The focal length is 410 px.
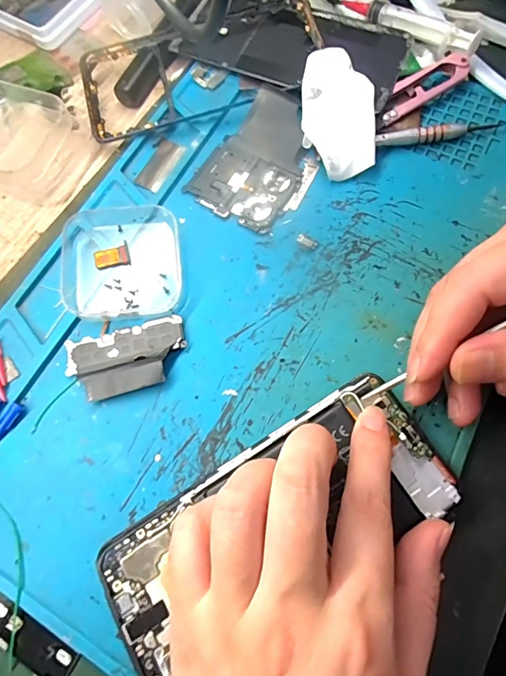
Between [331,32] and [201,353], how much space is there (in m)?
0.24

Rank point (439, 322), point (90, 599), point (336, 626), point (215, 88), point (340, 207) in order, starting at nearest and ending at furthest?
point (336, 626) → point (439, 322) → point (90, 599) → point (340, 207) → point (215, 88)

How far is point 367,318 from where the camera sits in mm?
221

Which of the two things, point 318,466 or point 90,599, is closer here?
point 318,466

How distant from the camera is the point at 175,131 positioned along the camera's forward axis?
26.2 cm

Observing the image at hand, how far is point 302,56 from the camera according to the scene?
261 mm

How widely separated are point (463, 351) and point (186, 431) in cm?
13.2

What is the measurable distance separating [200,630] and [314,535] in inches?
2.08

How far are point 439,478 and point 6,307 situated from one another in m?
0.24

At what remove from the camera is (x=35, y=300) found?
0.23 metres

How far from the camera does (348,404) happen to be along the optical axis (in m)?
0.20

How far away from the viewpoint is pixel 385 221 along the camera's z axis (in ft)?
0.78

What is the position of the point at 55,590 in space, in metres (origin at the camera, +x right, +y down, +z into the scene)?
(-0.087, 0.111, 0.190)

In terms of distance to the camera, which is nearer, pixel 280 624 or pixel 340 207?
pixel 280 624

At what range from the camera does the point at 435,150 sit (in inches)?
9.75

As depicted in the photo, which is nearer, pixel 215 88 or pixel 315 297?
pixel 315 297

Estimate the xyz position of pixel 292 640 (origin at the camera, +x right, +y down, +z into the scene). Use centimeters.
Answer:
(1.2, 9.3, 13.3)

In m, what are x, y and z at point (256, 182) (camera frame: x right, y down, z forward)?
(0.002, -0.096, 0.247)

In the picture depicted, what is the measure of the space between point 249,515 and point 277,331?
0.335 feet

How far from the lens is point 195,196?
0.812 feet

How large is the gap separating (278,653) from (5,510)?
14.4cm

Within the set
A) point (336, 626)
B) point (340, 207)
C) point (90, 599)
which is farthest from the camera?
point (340, 207)

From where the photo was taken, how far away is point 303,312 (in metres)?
0.22
